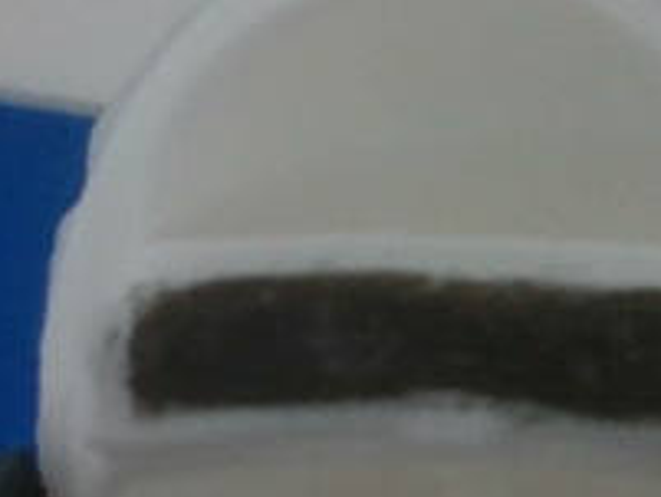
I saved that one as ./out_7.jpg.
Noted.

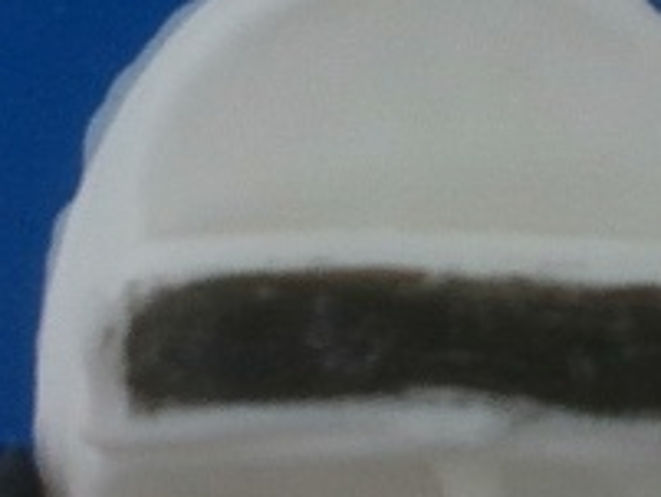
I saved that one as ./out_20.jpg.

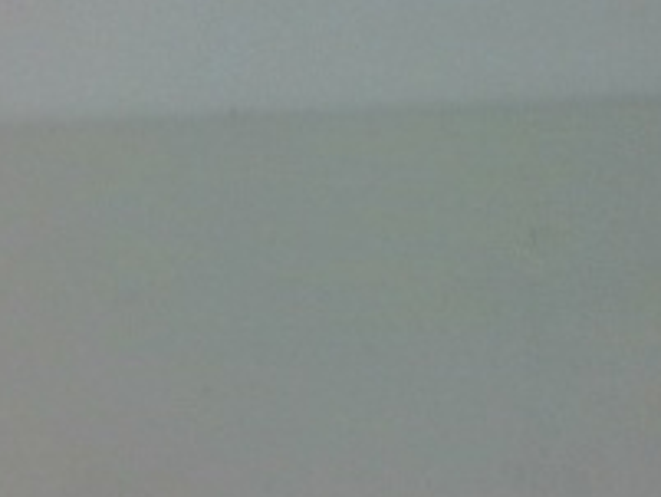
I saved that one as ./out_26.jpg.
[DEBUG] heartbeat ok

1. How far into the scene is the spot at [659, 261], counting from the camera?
about 558 mm
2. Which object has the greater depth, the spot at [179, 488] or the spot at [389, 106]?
the spot at [389, 106]
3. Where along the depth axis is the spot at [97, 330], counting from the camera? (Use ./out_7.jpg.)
about 96 mm
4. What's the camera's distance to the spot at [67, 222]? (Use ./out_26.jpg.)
about 608 mm
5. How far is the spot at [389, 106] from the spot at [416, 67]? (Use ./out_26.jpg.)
about 22 mm
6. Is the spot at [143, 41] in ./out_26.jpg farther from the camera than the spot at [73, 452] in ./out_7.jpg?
yep
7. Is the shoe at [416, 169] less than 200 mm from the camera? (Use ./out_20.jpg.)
yep
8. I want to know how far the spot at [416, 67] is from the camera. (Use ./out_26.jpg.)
about 655 mm
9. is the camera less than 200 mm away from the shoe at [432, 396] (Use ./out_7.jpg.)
yep
